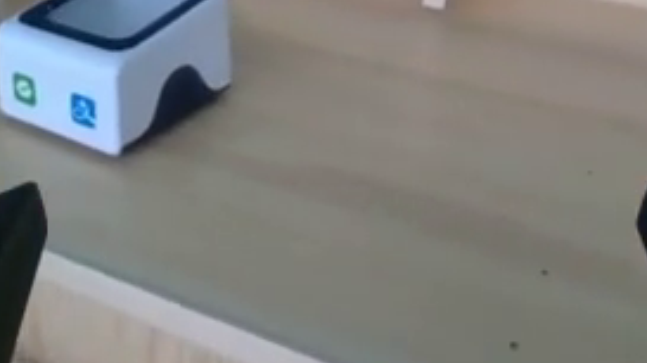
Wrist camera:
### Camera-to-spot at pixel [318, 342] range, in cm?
31.4

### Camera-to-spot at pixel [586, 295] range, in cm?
35.1

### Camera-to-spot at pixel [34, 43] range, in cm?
42.5

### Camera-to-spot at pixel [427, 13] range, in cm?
64.2

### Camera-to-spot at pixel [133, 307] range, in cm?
34.2

